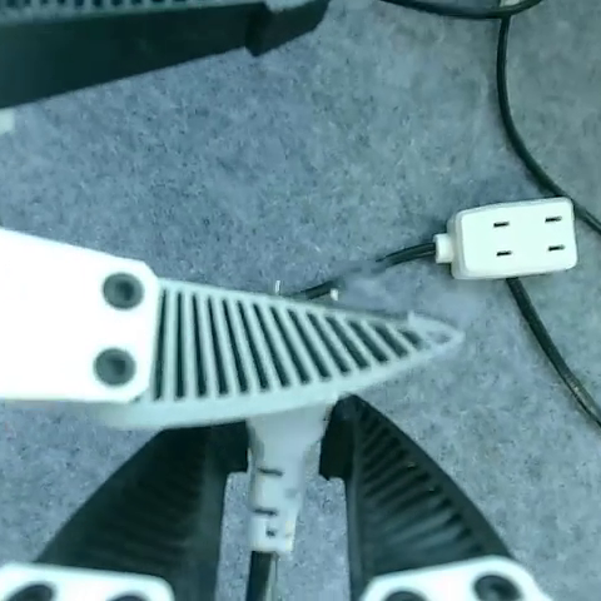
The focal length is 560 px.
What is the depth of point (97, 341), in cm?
8.3
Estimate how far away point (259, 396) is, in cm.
9.7
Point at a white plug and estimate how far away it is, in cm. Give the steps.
Location: (510, 238)
Edges: (436, 247), (574, 233)
Apparent size = sqrt((574 - 436)**2 + (247 - 233)**2) = 139 px
True size ~ 6.2 cm
Distance from the camera = focal length * true size / apparent size = 560 * 6.2 / 139 = 25.0 cm
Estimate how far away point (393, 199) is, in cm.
25.3
